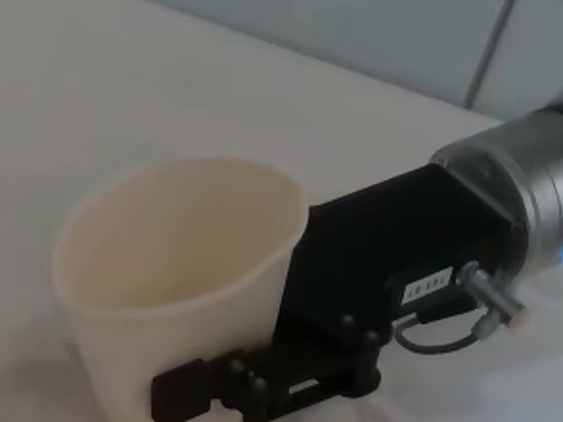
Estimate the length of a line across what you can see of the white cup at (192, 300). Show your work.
Physical span ≈ 7.2 cm
Edges: (54, 259), (272, 325)
Span in the image = √((272 - 54)² + (325 - 259)²) = 228 px
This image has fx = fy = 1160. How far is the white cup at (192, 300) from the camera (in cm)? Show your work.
Depth = focal length · physical span / span in the image = 1160 · 7.2 / 228 = 36.6 cm
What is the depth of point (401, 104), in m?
0.790
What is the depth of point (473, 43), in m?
0.791
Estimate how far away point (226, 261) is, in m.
0.396
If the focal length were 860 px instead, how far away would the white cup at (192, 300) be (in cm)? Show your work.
Depth = focal length · physical span / span in the image = 860 · 7.2 / 228 = 27.2 cm
